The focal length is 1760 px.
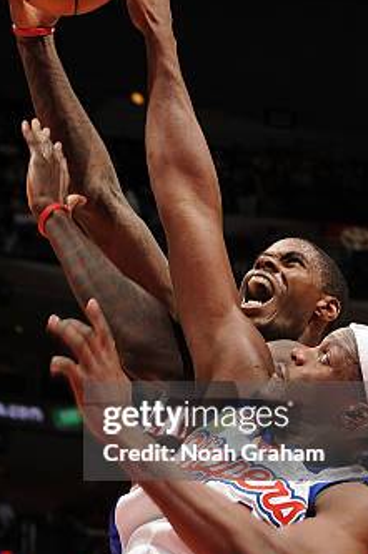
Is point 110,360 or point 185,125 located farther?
point 185,125

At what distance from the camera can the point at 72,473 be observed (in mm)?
20304

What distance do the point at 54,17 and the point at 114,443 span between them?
1.39m

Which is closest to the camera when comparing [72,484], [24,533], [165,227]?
[165,227]

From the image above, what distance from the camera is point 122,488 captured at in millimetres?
19765

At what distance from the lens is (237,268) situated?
16554 mm

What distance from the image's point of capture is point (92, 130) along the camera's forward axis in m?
3.99

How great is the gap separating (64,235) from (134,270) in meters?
0.32

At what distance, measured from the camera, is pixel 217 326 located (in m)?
3.50

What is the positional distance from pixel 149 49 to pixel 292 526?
3.46 feet

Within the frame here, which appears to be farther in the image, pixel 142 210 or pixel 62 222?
pixel 142 210

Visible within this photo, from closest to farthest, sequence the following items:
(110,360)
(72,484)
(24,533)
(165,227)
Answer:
(110,360) → (165,227) → (24,533) → (72,484)

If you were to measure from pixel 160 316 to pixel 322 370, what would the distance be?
0.37 meters

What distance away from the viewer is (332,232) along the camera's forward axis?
1933 cm

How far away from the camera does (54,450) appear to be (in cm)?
1985

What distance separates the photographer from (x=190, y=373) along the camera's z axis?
3717 millimetres

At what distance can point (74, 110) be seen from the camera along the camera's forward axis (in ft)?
13.0

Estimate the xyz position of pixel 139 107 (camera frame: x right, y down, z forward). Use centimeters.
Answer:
(-53, -202, 2092)

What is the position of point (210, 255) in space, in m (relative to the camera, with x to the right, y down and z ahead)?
(0.05, -0.04, 3.52)

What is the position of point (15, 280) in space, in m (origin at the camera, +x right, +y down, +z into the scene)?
(-1.79, 0.04, 18.76)

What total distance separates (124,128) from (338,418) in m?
16.9

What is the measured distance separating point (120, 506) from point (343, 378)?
53 centimetres

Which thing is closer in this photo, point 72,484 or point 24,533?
point 24,533
